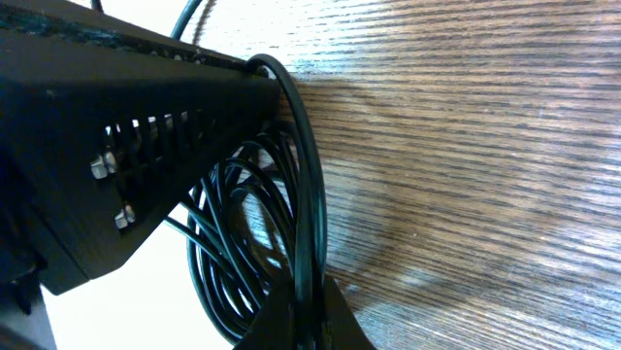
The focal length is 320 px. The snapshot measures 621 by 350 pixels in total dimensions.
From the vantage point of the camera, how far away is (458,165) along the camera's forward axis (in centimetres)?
9.3

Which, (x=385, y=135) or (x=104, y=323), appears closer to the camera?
(x=385, y=135)

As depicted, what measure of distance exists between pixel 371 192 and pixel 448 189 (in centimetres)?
2.5

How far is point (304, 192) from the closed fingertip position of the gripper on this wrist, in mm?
33

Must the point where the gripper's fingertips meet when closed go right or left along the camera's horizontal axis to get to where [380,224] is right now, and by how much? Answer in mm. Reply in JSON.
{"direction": "right", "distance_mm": 25}

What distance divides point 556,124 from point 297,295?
7.9cm

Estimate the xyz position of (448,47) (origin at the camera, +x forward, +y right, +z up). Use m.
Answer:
(0.090, 0.041, 0.036)

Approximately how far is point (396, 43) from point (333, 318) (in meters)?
0.08

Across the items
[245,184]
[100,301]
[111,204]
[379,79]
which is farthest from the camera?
[100,301]

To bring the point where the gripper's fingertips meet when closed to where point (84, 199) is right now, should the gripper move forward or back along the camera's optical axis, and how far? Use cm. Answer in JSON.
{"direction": "back", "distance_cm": 2.4}

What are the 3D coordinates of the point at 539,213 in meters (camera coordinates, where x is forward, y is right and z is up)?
(0.085, 0.063, -0.011)

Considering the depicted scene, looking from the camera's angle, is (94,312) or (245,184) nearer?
(245,184)

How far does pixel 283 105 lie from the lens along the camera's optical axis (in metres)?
0.12

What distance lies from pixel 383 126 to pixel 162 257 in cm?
13.8

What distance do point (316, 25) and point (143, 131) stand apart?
67mm

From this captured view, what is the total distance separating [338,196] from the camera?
11.4cm

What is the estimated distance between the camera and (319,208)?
8.1 centimetres

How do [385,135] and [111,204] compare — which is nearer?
[111,204]

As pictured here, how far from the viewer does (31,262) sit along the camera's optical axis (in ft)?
0.24

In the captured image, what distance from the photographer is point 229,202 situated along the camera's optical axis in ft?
0.43

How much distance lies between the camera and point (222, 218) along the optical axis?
5.05 inches

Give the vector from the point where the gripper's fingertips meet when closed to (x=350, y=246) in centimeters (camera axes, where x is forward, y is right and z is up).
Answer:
(2.0, 1.6, 0.9)

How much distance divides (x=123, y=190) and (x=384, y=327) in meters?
0.10

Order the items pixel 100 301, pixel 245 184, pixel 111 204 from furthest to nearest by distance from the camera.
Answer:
1. pixel 100 301
2. pixel 245 184
3. pixel 111 204

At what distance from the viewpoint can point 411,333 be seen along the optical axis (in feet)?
0.35

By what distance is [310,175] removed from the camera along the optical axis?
0.08 meters

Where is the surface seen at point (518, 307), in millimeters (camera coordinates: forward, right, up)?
(91, 61, -39)
